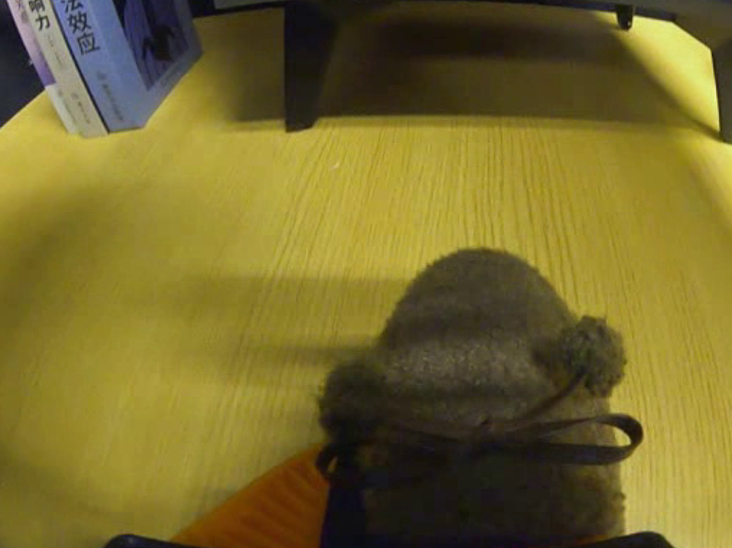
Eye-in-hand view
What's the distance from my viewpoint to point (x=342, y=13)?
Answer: roughly 0.259 m
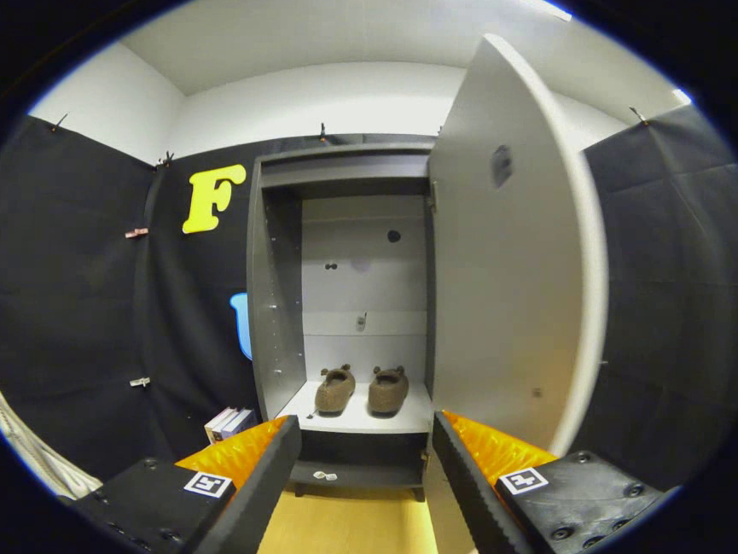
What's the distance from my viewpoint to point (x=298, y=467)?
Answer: roughly 0.511 m
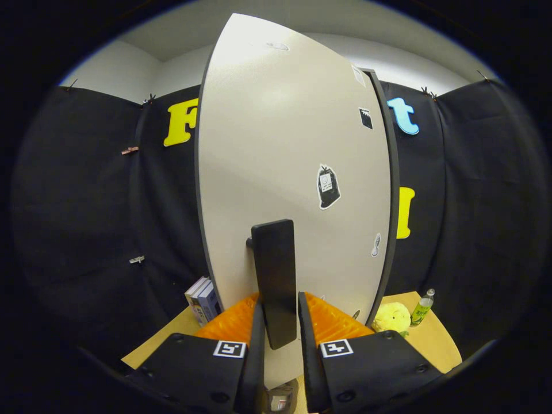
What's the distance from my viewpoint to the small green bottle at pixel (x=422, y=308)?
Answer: roughly 0.387 m
